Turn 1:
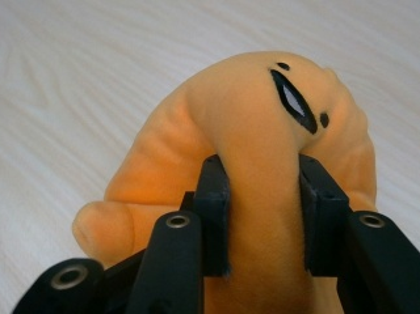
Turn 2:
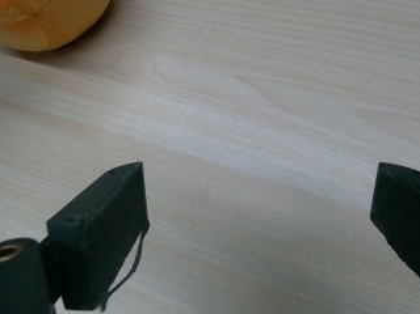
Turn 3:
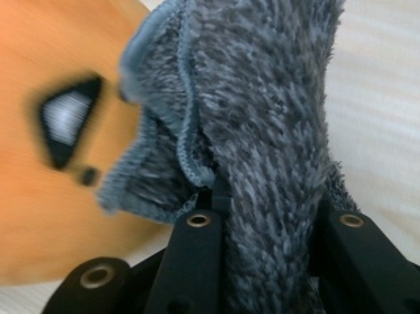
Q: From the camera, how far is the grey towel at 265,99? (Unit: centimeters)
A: 7 centimeters
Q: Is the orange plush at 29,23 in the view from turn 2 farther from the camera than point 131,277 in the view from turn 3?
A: Yes
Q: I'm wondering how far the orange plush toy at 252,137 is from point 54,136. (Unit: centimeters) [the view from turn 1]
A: 21 centimeters
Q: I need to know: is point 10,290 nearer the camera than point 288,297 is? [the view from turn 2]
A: Yes
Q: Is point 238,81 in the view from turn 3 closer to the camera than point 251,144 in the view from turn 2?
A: Yes
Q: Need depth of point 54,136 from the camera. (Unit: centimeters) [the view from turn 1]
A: 24 centimeters
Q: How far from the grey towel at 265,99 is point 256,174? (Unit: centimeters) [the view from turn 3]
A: 2 centimeters
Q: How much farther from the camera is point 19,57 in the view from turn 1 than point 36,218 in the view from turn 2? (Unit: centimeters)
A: 10 centimeters
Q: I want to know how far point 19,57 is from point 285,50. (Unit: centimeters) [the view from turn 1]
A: 25 centimeters
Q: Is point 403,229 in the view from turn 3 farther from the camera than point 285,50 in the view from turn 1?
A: No
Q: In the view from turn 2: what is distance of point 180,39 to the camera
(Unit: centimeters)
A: 23 centimeters
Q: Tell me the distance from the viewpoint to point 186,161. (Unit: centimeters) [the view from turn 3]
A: 9 centimeters
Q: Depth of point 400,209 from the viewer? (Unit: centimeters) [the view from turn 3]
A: 13 centimeters
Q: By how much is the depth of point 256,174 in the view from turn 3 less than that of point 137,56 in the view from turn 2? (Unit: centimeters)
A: 16 centimeters
